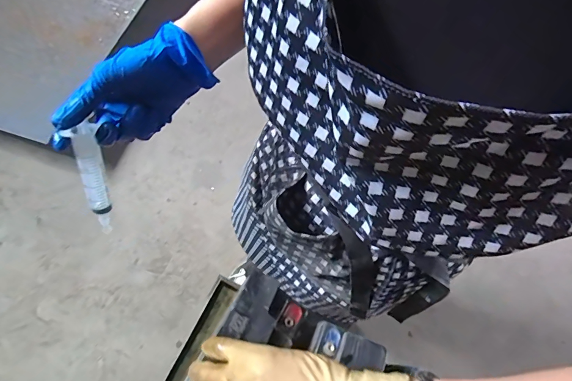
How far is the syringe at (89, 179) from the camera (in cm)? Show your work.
Endpoints: (67, 129), (110, 231)
Actual size ≈ 11.0 cm
Apparent size = √((110 − 67)² + (231 − 129)²) = 111 px
Focal length ≈ 360 px
Depth = focal length × actual size ÷ apparent size = 360 × 11.0 ÷ 111 = 35.7 cm
